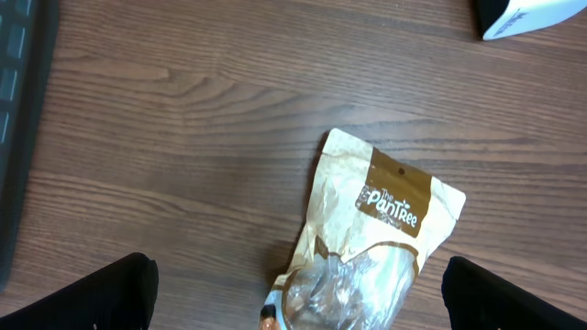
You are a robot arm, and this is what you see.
left or right from the fingertips to the brown snack bag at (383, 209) - Right
the brown snack bag approach depth from the gripper tips - 14.7 centimetres
